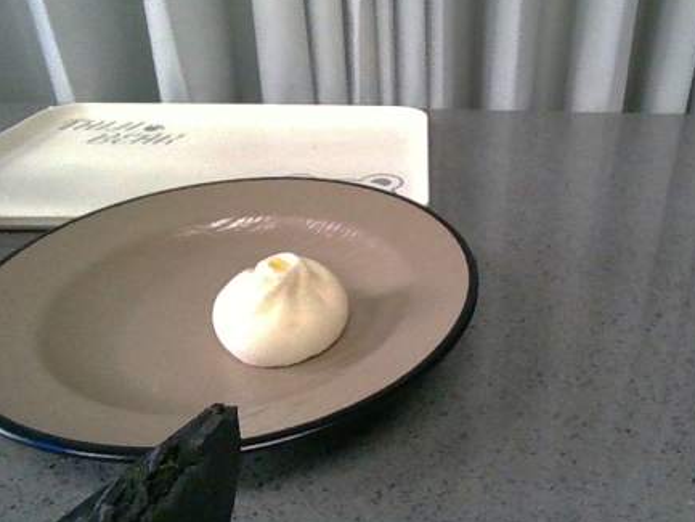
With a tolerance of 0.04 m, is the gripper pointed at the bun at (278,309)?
no

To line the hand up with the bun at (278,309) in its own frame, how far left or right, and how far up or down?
0.073 m to the left, 0.072 m down

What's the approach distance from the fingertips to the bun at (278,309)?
0.145 m

